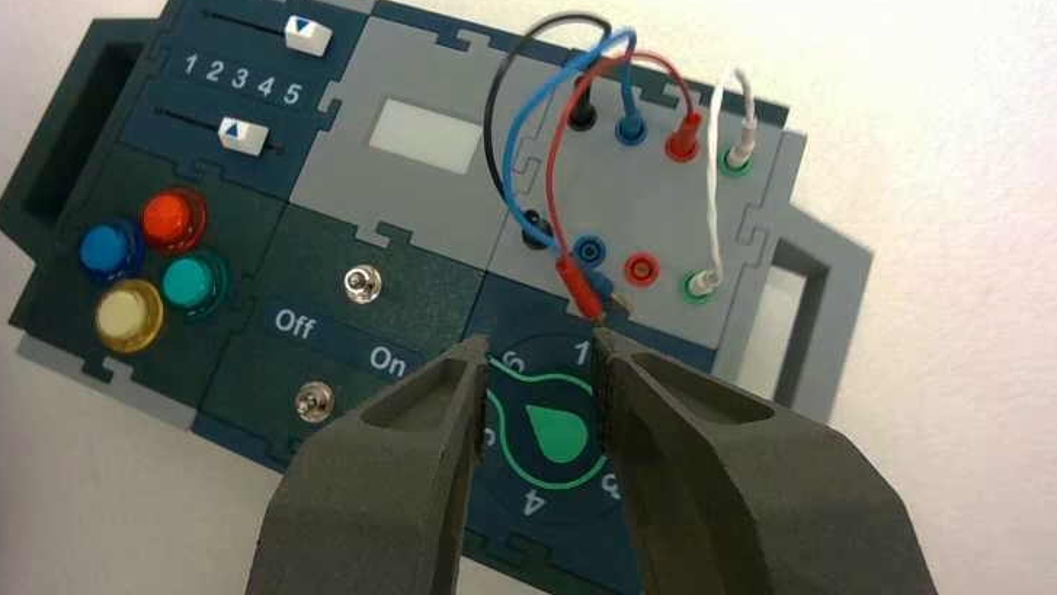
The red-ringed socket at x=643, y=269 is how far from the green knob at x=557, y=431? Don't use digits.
three inches
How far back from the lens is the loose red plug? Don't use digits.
nine inches
